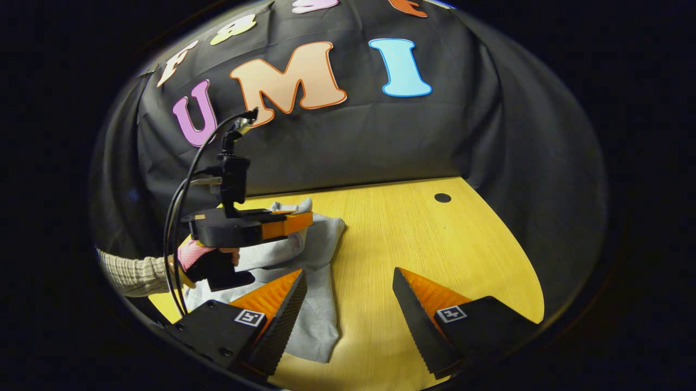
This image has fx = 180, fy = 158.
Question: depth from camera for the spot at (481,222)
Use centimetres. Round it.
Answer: around 36 cm

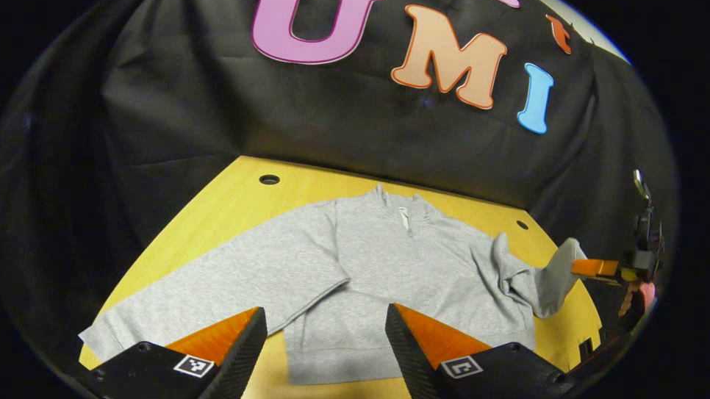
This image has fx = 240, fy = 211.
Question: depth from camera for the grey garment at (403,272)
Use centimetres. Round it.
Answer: around 39 cm

